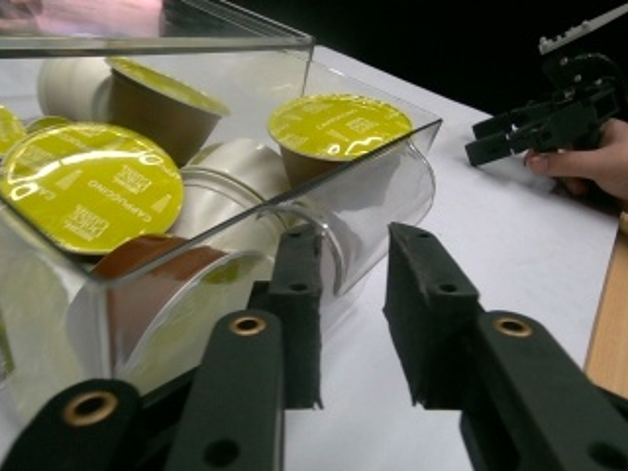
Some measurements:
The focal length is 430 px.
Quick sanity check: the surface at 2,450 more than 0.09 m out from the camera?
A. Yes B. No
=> A
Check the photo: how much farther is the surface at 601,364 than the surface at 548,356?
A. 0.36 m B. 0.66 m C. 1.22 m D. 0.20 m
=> D
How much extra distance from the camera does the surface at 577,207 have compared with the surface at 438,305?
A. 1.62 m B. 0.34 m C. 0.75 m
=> B
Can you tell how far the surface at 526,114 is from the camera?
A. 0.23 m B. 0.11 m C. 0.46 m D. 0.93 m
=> C
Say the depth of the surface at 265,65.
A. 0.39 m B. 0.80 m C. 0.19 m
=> C
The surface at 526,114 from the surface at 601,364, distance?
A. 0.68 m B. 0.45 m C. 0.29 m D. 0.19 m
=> C
